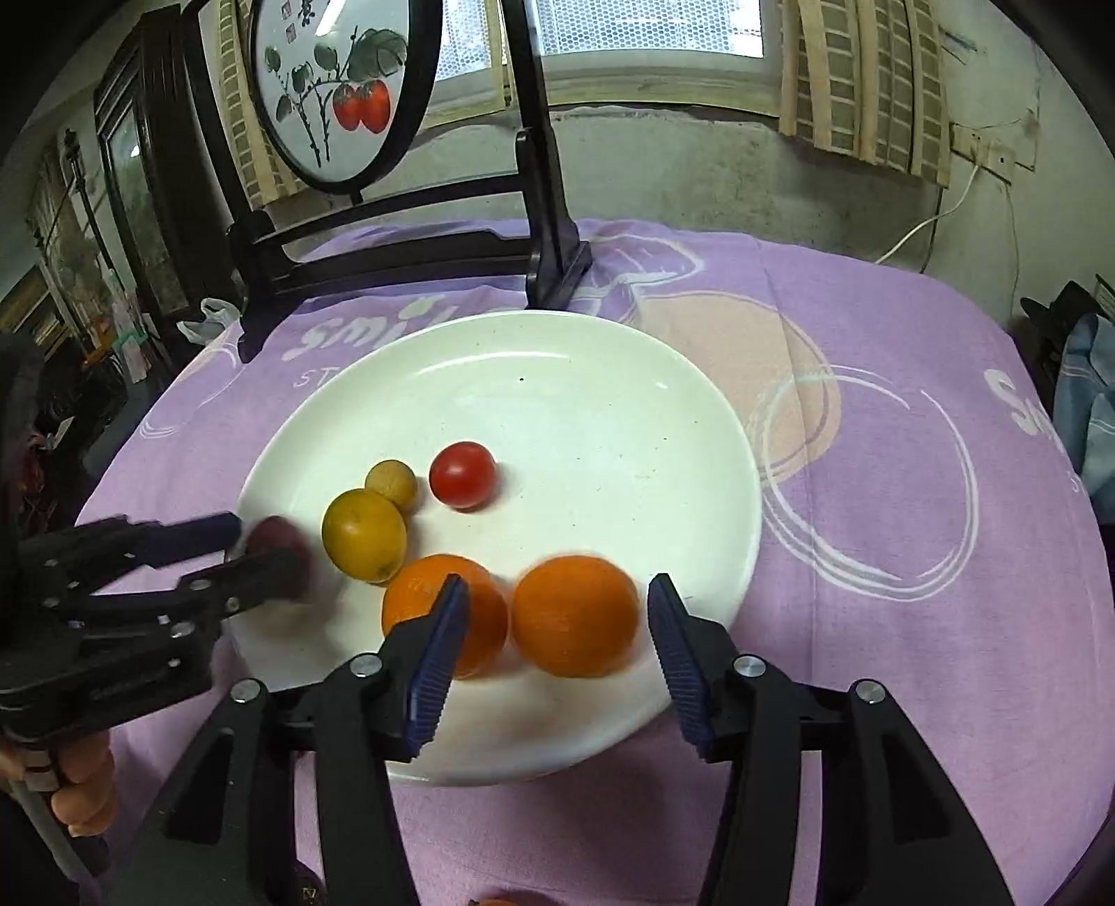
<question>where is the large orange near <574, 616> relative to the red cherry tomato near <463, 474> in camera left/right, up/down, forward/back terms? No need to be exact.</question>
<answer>right 5 cm, down 4 cm and back 6 cm</answer>
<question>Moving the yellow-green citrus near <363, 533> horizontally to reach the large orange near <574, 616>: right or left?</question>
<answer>right</answer>
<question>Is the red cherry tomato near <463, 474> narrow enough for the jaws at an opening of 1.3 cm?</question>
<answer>no</answer>
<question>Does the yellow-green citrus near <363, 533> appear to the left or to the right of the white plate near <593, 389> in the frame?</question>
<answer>left</answer>
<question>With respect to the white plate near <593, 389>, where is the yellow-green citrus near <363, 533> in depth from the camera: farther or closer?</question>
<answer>closer</answer>
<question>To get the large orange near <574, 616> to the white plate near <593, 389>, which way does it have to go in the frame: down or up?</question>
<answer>up</answer>
